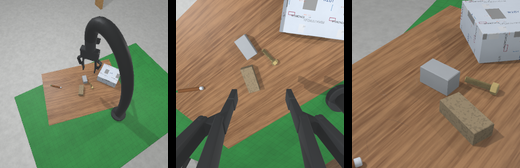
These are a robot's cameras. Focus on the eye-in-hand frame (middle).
What is the depth value of pixel 341,7? Answer: Approx. 232 mm
Camera distance of the box @ 250,78? Answer: Approx. 333 mm
how far away is pixel 186,37 from the camera in this shot Answer: Approx. 314 mm
Assess if the pen @ 189,89 is at a larger distance from the camera than pixel 262,125. Answer: Nope
what is distance of the bolt @ 270,57 to the camera Answer: Approx. 318 mm
